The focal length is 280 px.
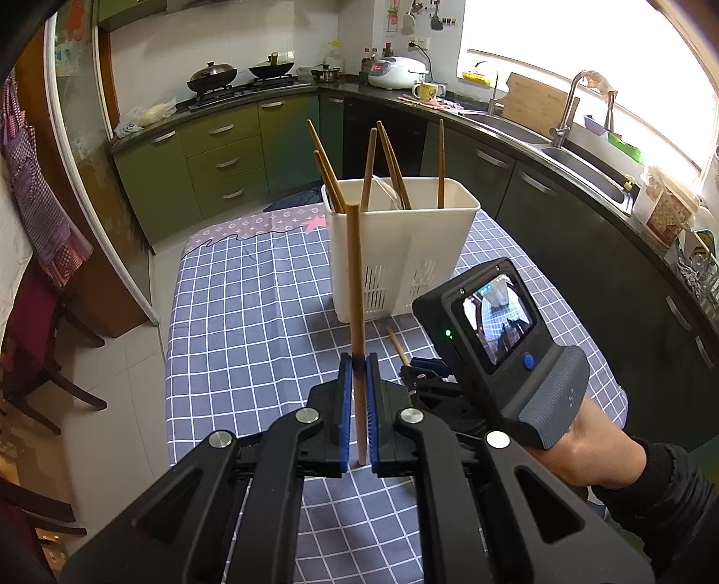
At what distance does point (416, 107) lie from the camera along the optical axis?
901 millimetres

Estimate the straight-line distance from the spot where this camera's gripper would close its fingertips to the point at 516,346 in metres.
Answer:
0.10

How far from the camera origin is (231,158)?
53.80 inches

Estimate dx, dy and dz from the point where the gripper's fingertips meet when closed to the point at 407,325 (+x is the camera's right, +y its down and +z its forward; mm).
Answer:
(63, 3, 205)

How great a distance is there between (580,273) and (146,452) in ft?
5.56

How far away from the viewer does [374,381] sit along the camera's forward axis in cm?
9.9

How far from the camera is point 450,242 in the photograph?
25.9cm

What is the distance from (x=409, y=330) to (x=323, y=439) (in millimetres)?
268

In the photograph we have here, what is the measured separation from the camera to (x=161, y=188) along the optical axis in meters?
1.20

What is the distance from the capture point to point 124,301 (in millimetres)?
960

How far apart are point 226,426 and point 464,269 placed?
1.273 ft

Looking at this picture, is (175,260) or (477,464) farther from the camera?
(175,260)

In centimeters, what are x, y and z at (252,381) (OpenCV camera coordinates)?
(-11.4, 9.6, 27.8)

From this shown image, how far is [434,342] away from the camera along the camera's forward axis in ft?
0.54

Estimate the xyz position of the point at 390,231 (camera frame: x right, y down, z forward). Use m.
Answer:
(0.029, -0.054, 0.232)

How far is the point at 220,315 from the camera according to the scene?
13.15 inches

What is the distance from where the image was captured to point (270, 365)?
293 mm

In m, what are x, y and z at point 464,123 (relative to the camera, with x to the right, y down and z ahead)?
(0.377, -0.596, 0.780)

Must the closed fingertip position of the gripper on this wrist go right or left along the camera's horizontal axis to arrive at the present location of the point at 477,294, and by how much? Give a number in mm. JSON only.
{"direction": "right", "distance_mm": 75}

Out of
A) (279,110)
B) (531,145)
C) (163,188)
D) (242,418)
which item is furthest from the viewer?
(279,110)

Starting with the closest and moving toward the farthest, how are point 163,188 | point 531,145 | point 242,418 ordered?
point 242,418 → point 531,145 → point 163,188

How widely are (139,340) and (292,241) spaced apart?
1210 millimetres

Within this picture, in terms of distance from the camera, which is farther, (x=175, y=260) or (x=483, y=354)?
(x=175, y=260)

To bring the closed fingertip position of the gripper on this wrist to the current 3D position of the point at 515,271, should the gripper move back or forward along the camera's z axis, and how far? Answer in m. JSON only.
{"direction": "forward", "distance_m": 0.050}

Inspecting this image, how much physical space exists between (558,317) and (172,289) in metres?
1.62

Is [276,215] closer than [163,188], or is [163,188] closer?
[276,215]

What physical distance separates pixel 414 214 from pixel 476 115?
1.13 metres
